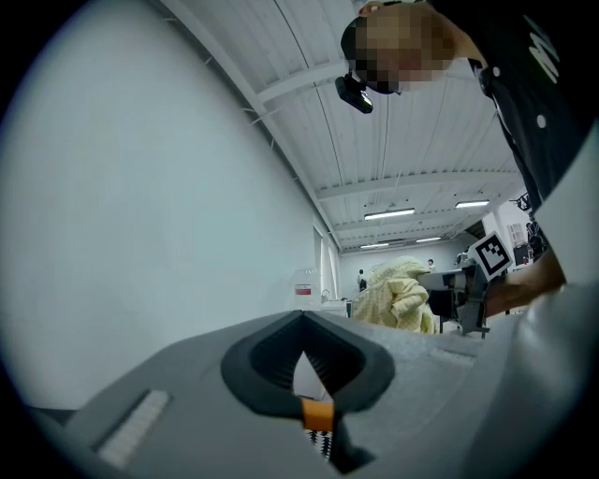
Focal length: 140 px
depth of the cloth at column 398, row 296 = 19.1 cm
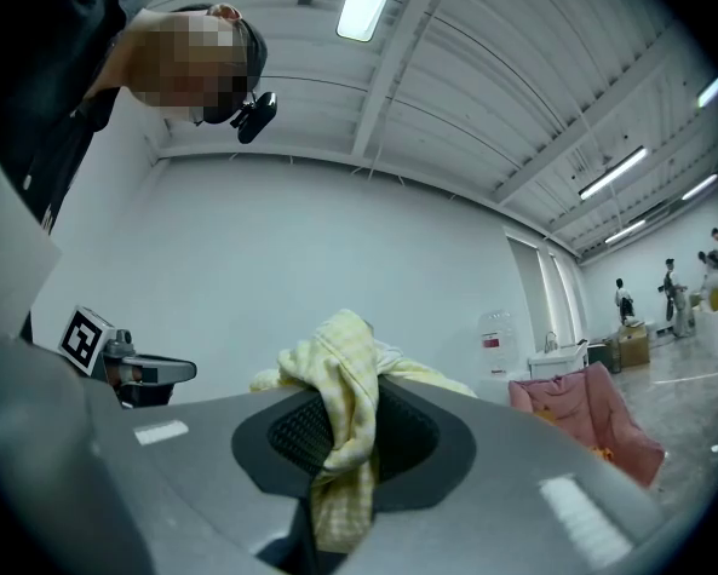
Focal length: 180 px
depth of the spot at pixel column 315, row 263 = 120.5 cm
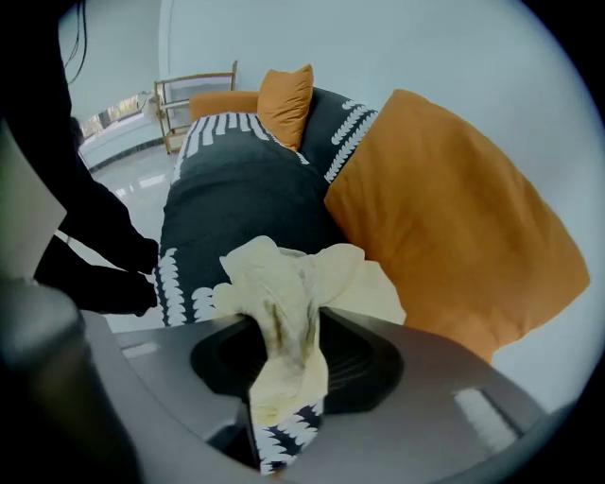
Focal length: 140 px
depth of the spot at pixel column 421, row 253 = 19.4 cm
